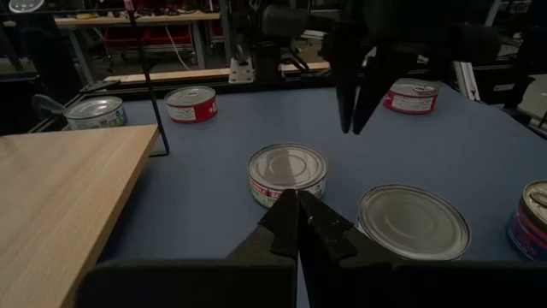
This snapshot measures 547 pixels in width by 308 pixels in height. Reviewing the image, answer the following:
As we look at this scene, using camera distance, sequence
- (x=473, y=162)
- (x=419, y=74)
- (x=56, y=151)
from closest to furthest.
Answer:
(x=56, y=151) < (x=473, y=162) < (x=419, y=74)

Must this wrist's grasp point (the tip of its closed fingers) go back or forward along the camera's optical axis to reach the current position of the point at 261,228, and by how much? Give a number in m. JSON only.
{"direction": "back", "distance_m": 0.038}

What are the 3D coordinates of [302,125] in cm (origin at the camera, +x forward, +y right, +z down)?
(43.7, 4.3, -4.9)

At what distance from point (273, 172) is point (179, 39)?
10.695 ft

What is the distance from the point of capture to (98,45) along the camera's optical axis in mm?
3131

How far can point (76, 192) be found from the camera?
9.92 inches

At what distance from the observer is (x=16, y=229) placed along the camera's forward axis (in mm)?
216

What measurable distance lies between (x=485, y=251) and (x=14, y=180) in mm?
447

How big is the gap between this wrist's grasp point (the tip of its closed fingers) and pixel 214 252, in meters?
0.164

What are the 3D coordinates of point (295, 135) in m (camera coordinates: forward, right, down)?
(0.412, 0.030, -0.031)

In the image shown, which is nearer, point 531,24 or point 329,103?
point 329,103

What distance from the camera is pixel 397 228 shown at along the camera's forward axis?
0.225 meters

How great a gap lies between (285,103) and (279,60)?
10.9 cm

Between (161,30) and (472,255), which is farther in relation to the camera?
(161,30)

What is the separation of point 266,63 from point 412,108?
0.281 metres

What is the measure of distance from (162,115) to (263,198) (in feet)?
0.970

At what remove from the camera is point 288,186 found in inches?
10.65

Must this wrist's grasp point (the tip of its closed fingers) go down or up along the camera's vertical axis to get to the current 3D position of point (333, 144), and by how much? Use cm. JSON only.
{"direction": "up", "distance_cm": 3.6}

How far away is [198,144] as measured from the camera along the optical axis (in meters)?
0.399

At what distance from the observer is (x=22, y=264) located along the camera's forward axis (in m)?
0.190

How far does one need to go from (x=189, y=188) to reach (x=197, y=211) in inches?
1.62

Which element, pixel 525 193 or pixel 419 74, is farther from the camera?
pixel 419 74

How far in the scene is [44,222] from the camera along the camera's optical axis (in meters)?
0.223

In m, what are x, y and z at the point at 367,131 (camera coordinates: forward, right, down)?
(0.415, 0.139, -0.038)

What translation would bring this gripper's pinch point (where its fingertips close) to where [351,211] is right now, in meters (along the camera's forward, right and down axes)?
(0.173, 0.068, 0.037)

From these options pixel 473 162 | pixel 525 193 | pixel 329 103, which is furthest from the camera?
pixel 329 103

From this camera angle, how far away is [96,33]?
3155 millimetres
